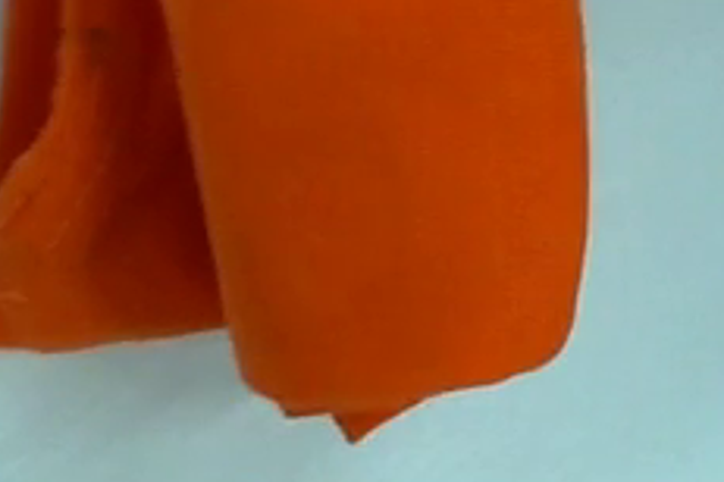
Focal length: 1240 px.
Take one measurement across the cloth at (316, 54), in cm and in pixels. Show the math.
True size ≈ 9.2 cm
Edge pixels: (3, 48), (580, 60)
Size in pixels = √((580 - 3)² + (60 - 48)²) = 577 px
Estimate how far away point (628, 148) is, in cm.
27.8
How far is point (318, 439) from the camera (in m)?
0.261
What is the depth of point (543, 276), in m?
0.191
